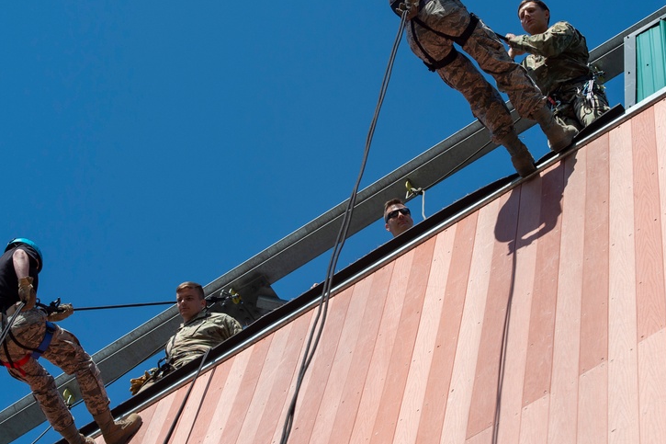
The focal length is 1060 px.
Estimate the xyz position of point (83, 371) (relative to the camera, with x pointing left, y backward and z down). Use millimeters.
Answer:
(1770, -7604, 1061)

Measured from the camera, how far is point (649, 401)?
435 cm

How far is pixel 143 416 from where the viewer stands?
7749 mm

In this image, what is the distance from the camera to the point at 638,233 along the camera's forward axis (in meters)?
5.29

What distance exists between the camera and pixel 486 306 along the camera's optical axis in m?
5.76

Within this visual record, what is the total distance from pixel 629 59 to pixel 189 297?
4522mm

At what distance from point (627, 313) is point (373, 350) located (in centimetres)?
181

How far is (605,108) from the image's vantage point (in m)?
7.70

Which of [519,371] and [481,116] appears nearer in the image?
[519,371]

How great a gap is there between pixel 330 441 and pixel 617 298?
1749 millimetres

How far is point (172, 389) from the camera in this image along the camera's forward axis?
7.83 meters

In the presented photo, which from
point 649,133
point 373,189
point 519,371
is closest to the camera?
point 519,371

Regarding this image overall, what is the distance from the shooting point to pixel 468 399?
522 centimetres

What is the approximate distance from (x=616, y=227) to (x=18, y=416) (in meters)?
8.49

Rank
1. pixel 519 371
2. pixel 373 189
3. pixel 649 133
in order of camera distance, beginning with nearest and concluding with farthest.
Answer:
1. pixel 519 371
2. pixel 649 133
3. pixel 373 189

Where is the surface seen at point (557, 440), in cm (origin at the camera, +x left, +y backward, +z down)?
(-96, -452, 93)

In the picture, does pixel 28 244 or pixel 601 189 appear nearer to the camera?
pixel 601 189

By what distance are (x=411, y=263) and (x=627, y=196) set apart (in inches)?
65.0

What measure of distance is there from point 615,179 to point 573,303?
1.02m

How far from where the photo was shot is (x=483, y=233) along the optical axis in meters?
6.49

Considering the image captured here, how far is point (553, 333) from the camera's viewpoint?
5.14 m

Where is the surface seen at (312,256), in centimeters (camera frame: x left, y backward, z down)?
(22, -1137, 37)

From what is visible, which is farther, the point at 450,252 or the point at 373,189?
the point at 373,189
